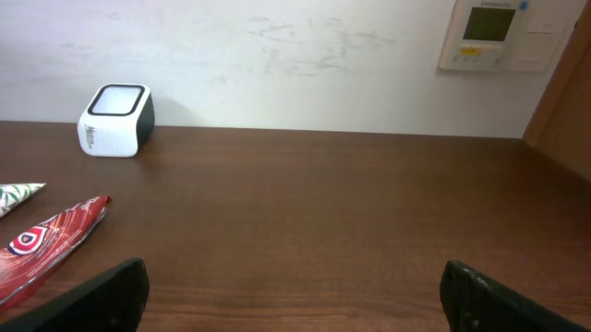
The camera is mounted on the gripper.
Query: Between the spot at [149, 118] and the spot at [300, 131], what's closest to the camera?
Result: The spot at [149, 118]
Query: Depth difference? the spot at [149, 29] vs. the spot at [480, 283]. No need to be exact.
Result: 45 centimeters
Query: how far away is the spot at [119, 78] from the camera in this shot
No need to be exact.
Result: 57 centimeters
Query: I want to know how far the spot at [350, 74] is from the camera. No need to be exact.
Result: 59 centimeters
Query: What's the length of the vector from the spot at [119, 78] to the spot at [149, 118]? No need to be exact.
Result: 11 centimeters
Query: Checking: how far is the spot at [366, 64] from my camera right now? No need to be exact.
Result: 58 centimeters
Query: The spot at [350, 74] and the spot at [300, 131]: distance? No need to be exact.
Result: 15 centimeters
